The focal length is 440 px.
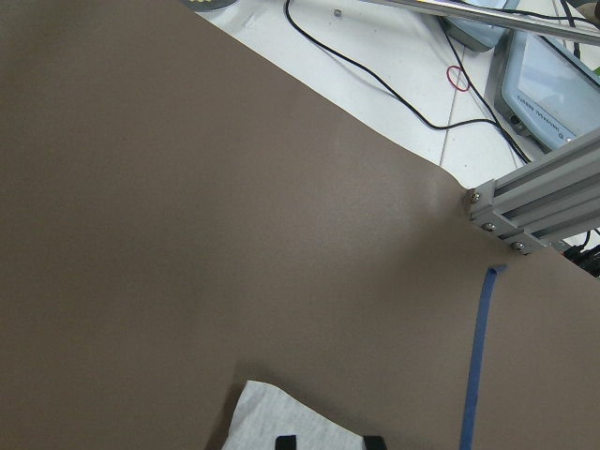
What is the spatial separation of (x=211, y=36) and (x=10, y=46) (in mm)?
124

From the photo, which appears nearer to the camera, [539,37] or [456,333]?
[456,333]

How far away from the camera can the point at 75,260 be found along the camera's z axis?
22.2cm

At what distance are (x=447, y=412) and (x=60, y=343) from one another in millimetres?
236

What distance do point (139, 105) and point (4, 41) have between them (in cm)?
7.8

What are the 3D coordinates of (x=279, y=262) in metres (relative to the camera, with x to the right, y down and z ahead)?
(-0.013, 0.021, 0.271)

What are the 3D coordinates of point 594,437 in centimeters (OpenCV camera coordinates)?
(23.3, 16.6, 34.2)

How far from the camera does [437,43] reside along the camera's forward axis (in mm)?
611

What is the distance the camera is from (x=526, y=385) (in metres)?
0.33

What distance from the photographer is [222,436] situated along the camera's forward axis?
0.736 ft

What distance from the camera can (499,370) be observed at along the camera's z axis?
32.0cm

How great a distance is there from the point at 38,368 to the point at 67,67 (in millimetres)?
169

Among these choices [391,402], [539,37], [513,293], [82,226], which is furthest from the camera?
[539,37]

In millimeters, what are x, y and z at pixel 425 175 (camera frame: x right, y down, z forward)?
(101, -42, 352)

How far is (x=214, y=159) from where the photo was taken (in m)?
0.28

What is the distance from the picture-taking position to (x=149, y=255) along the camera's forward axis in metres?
0.24

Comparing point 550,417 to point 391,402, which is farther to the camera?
point 550,417

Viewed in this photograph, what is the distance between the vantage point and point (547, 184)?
0.976ft

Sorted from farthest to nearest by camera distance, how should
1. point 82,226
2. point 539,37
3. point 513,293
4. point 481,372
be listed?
point 539,37, point 513,293, point 481,372, point 82,226

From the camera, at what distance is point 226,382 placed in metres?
0.23

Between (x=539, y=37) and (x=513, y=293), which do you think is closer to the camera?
(x=513, y=293)

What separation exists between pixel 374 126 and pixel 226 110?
0.834 ft

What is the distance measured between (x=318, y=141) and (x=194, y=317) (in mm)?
155
